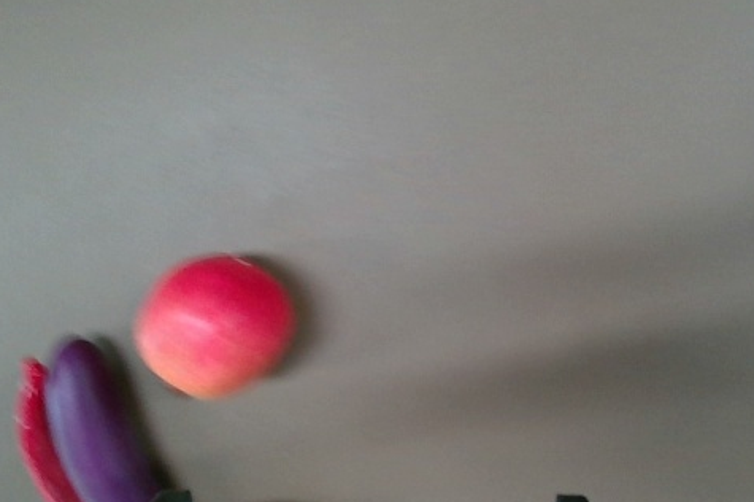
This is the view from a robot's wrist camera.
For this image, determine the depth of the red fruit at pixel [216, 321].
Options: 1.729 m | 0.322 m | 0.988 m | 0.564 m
0.322 m
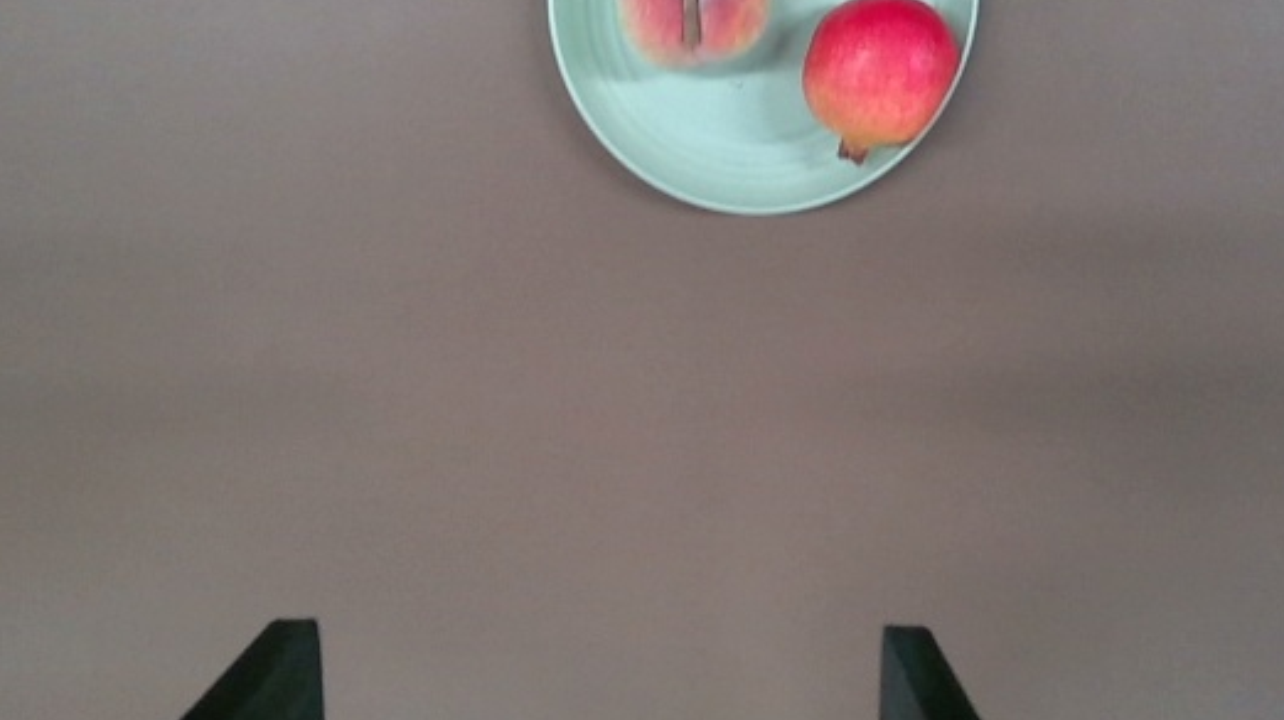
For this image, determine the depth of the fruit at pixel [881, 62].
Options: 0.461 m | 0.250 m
0.461 m
